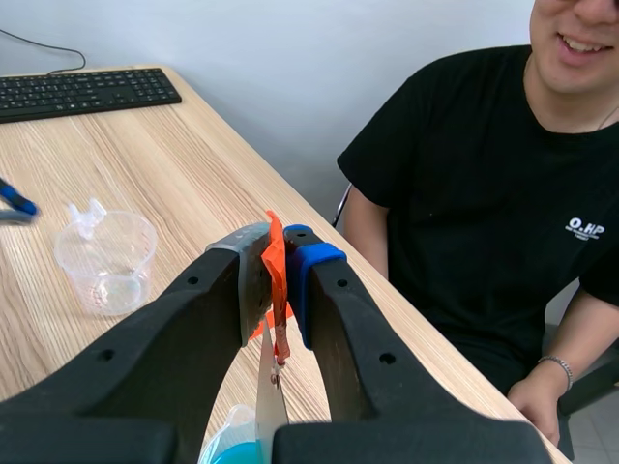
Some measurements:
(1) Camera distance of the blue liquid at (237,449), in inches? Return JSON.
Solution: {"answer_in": 13.1}
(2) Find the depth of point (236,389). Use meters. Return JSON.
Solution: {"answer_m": 0.395}
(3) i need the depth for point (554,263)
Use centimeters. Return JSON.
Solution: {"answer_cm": 59.1}
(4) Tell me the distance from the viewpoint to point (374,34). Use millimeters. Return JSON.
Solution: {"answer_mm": 771}
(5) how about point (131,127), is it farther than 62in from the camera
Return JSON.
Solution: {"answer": false}
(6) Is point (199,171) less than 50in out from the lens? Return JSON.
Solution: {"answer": true}
